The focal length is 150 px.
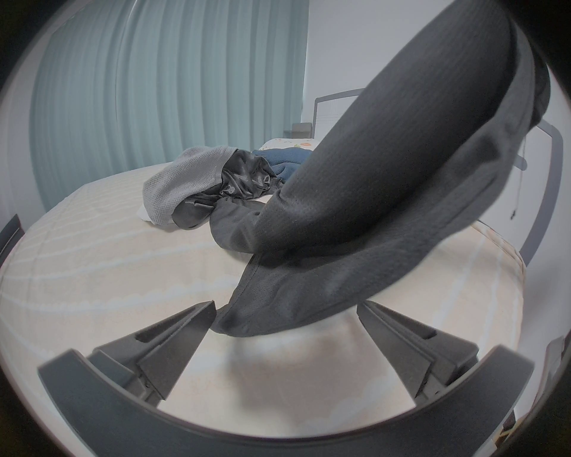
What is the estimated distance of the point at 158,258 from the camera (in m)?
0.175

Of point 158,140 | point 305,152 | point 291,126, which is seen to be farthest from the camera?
point 291,126

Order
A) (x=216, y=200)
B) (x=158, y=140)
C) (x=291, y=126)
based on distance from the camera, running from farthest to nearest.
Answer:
(x=291, y=126)
(x=158, y=140)
(x=216, y=200)

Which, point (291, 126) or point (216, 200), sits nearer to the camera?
point (216, 200)

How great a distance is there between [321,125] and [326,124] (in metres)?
0.064

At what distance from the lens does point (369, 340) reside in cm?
10.6

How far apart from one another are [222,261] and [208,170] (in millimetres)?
178

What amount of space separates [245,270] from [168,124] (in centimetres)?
151.8

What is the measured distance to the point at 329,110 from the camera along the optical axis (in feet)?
2.930

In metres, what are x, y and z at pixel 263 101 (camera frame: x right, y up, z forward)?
(-0.189, 1.145, 1.154)

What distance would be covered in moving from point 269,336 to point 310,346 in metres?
0.036

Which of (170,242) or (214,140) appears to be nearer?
(170,242)

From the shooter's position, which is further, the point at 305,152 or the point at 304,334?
the point at 305,152

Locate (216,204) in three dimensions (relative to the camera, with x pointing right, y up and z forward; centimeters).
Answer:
(-13.1, 4.5, 28.0)

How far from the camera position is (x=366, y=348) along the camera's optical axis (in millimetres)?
101

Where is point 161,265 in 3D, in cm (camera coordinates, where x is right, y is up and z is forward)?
(-16.0, -5.0, 16.6)

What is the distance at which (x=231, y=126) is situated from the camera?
116.5 centimetres

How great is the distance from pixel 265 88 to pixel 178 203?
150.1 centimetres

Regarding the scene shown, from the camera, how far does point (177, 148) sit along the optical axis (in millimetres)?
1082

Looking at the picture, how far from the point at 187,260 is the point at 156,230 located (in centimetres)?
11.5

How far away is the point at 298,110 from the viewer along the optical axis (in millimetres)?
1304

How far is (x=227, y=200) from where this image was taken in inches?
11.48

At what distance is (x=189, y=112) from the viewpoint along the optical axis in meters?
0.966
